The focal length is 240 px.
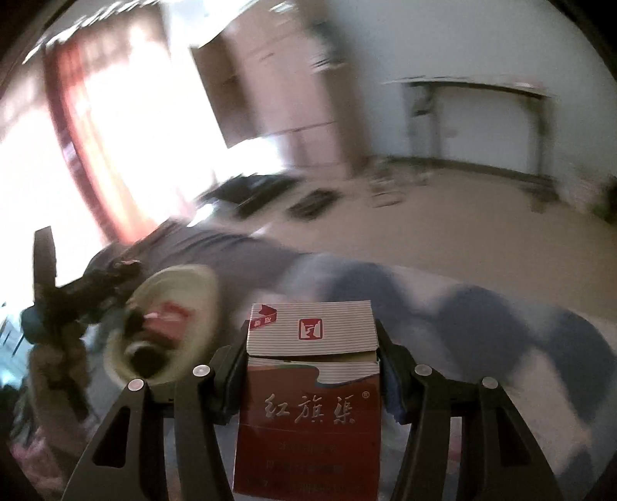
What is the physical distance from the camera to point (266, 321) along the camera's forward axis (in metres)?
0.102

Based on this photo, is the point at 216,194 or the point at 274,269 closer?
the point at 274,269

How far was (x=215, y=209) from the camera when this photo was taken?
2.037 meters

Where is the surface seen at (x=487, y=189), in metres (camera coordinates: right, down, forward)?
(1.251, -0.520, 1.310)

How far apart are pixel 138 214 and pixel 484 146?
2912 mm

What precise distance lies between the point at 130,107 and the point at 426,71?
2458 mm

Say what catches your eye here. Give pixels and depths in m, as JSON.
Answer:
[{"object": "red carton", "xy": [309, 405], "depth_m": 0.079}, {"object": "basin", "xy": [193, 285], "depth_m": 0.449}]

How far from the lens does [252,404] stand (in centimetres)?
7.9

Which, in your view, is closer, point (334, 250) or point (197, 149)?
point (334, 250)

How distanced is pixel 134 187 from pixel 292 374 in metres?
2.322

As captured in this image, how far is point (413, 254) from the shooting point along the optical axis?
1.088 m

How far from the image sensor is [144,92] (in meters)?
1.402

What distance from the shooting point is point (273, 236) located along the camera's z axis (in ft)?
5.003

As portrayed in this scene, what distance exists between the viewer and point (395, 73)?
135.7cm

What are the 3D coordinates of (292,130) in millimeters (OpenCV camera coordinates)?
(-144, -1115, 1822)

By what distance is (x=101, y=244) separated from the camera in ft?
4.715

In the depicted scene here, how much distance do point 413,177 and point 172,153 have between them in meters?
2.122

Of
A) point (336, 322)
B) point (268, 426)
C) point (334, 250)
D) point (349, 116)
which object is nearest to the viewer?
point (268, 426)
